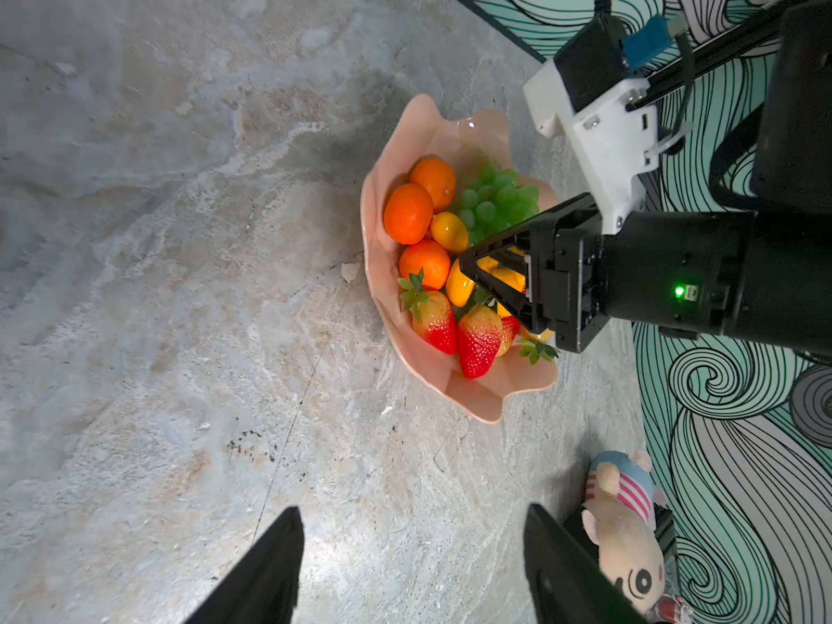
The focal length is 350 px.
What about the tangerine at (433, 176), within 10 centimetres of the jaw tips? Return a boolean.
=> false
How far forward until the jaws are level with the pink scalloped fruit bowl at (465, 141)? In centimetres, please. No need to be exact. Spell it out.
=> twenty-nine centimetres
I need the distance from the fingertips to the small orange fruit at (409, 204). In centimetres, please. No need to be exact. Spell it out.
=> twenty-one centimetres
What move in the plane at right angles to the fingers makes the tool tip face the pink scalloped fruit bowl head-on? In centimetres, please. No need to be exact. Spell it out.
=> right five centimetres and up eight centimetres
